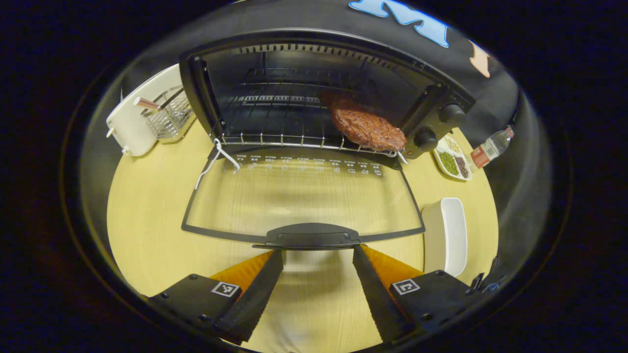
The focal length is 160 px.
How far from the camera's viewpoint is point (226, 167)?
0.666ft

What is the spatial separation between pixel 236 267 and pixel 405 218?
0.221 m

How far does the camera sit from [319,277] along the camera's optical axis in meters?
0.149

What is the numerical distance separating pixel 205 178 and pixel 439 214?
0.338 m

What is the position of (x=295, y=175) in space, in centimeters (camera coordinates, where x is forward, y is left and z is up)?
(21.7, 2.7, 0.7)

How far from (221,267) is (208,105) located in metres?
0.221

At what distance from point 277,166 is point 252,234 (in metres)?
0.112

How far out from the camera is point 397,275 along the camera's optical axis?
7.7 centimetres

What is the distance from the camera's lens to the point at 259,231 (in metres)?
0.166

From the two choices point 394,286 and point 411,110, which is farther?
point 411,110

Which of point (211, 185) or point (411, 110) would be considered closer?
point (411, 110)

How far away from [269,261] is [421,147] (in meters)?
0.247

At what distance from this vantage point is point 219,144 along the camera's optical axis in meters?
0.173

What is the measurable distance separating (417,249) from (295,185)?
0.712ft

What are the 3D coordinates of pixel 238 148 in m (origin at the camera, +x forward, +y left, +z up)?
(0.194, 0.104, 0.049)

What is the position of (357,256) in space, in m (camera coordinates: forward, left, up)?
(0.127, -0.040, -0.081)

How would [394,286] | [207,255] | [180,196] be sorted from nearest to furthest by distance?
[394,286] → [207,255] → [180,196]

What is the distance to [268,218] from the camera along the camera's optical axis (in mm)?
178

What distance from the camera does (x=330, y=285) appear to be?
14.4cm

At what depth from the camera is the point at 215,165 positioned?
0.661ft

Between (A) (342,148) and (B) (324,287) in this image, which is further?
(A) (342,148)

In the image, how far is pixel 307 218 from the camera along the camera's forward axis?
0.186m

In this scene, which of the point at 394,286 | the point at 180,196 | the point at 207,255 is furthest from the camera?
the point at 180,196
